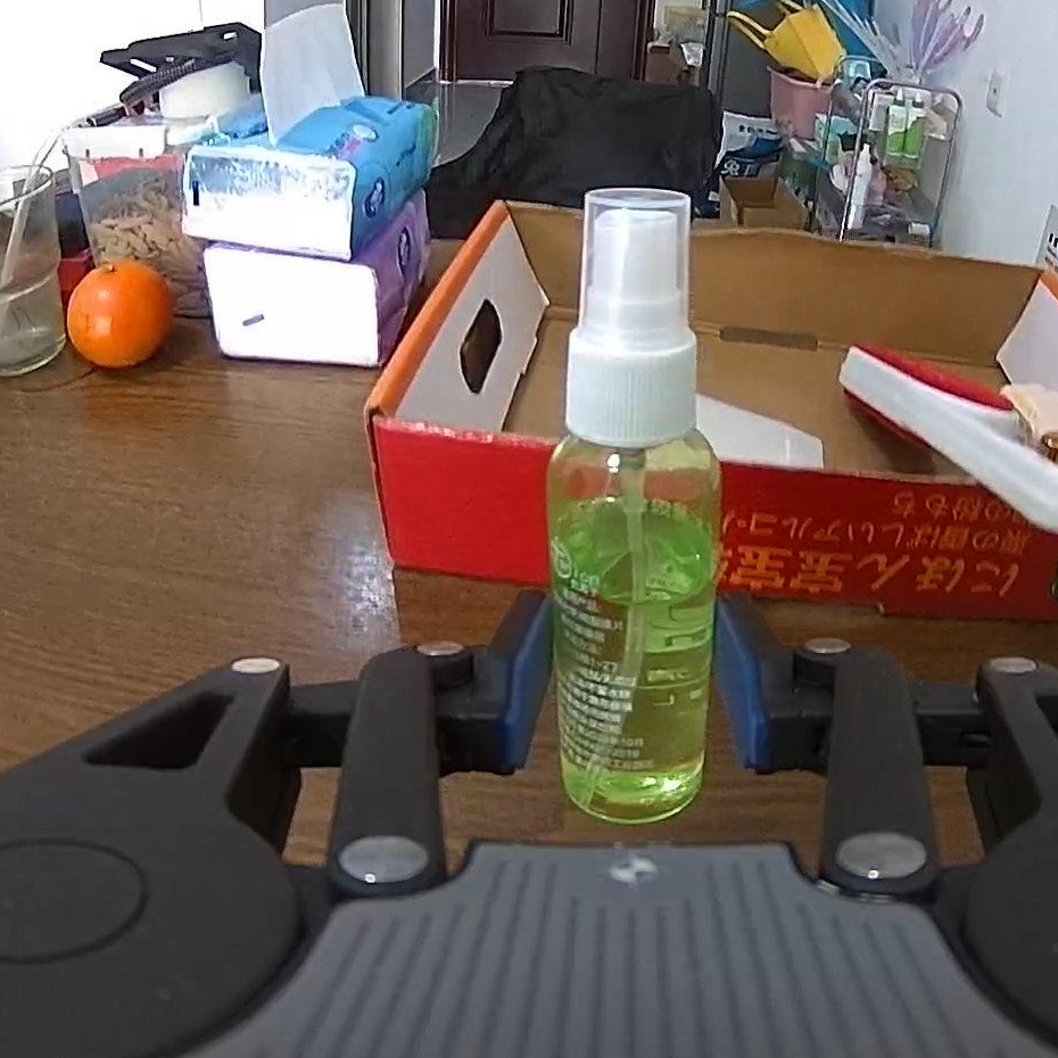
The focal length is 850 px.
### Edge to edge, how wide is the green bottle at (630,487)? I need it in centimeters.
I'd say 2.8 centimeters.

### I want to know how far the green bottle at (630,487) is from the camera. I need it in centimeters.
Maybe 13.5 centimeters.

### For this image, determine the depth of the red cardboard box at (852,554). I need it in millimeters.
Maybe 294 millimeters.

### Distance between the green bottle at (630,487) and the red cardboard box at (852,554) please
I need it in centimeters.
Roughly 18.1 centimeters in a straight line.

